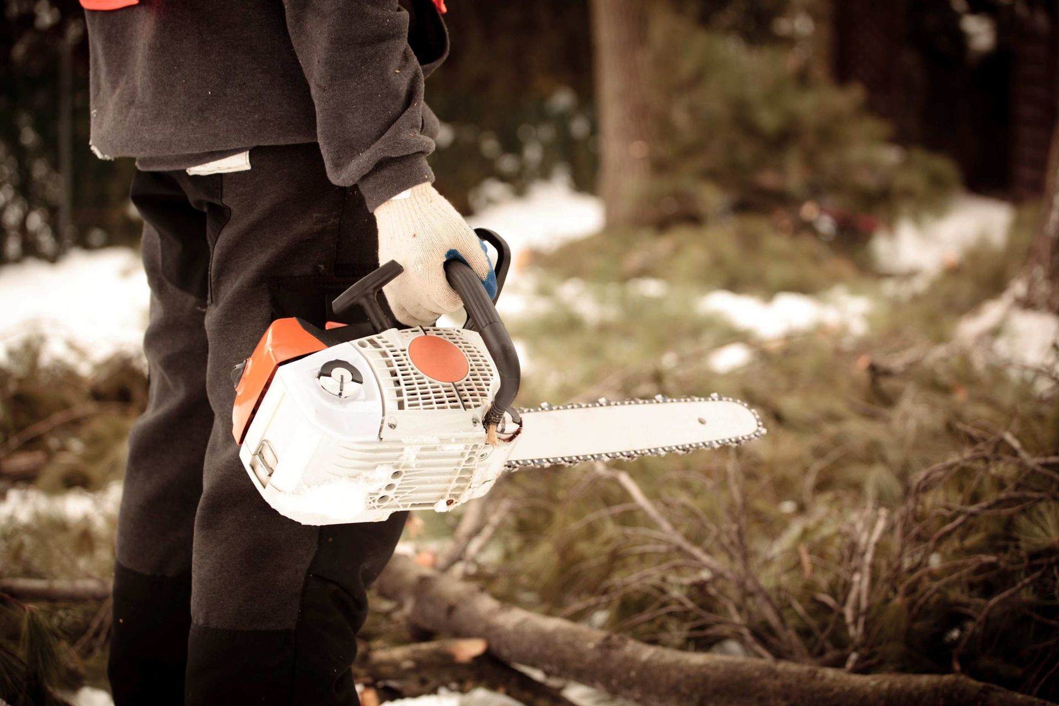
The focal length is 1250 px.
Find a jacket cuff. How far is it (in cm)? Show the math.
Location: (394, 179)
Edge pixels: (362, 194), (426, 163)
Size in pixels = √((426 − 362)² + (194 − 163)²) = 71 px
Physical size ≈ 7.4 cm
Distance = focal length × physical size ÷ size in pixels = 1250 × 7.4 ÷ 71 = 130.3 cm
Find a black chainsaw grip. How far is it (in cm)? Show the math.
Location: (487, 333)
Edge pixels: (462, 261), (511, 405)
Size in pixels = √((511 − 462)² + (405 − 261)²) = 152 px
Physical size ≈ 15.8 cm
Distance = focal length × physical size ÷ size in pixels = 1250 × 15.8 ÷ 152 = 129.9 cm
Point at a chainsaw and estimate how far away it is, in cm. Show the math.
Location: (427, 411)
Edge pixels: (236, 406), (757, 415)
Size in pixels = √((757 − 236)² + (415 − 406)²) = 521 px
Physical size ≈ 54.4 cm
Distance = focal length × physical size ÷ size in pixels = 1250 × 54.4 ÷ 521 = 130.5 cm
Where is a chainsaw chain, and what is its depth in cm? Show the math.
Location: (637, 452)
Edge pixels: (504, 465), (760, 418)
Size in pixels = √((760 − 504)² + (465 − 418)²) = 260 px
Physical size ≈ 31.6 cm
Distance = focal length × physical size ÷ size in pixels = 1250 × 31.6 ÷ 260 = 151.9 cm
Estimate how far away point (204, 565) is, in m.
1.373
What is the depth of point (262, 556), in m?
1.372
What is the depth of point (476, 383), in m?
1.350
